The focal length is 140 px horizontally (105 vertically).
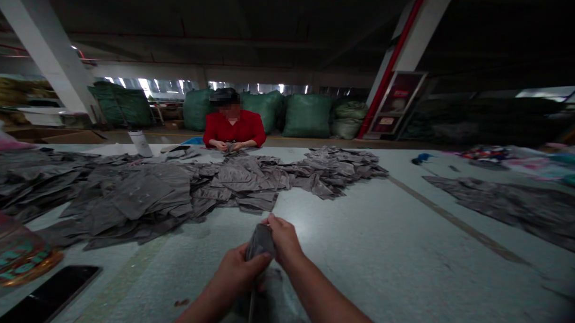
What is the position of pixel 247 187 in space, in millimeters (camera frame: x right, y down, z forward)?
(-165, 137, 581)

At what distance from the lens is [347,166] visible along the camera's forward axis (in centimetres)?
78.0

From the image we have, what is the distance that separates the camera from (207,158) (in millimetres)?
863

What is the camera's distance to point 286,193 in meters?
0.624

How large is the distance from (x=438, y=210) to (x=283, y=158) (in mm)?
756

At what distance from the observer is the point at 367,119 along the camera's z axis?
4.760 m

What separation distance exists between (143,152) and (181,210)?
83.3 centimetres

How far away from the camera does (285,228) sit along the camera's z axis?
31.9 cm

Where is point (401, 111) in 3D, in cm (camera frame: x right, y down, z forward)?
(363.0, -216.2, 496.6)

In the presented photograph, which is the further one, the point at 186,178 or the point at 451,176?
the point at 451,176

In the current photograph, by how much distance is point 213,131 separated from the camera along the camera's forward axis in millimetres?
1093

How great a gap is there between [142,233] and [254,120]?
105.1cm

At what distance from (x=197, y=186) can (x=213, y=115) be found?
851 millimetres

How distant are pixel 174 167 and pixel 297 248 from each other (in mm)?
513

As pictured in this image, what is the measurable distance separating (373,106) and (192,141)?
5.028 m

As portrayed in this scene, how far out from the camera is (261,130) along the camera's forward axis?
115.7 cm

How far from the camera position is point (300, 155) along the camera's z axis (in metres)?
1.113

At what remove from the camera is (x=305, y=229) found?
46.2 centimetres

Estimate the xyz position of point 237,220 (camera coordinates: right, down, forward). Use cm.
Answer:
(-16.0, 24.9, 45.8)
